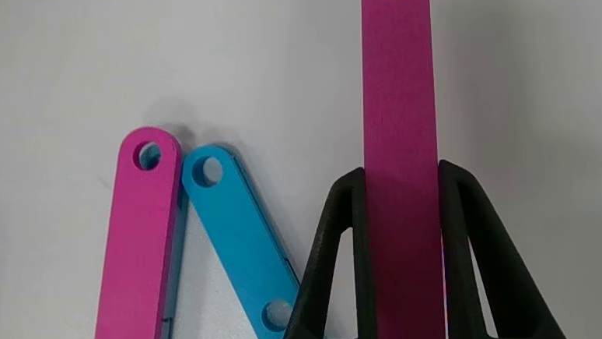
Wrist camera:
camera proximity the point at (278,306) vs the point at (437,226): The point at (437,226).
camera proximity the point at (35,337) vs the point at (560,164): The point at (560,164).
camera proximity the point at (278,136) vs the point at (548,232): The point at (548,232).
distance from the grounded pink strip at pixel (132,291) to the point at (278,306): 45 millimeters.
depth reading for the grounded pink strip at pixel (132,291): 163 millimeters.
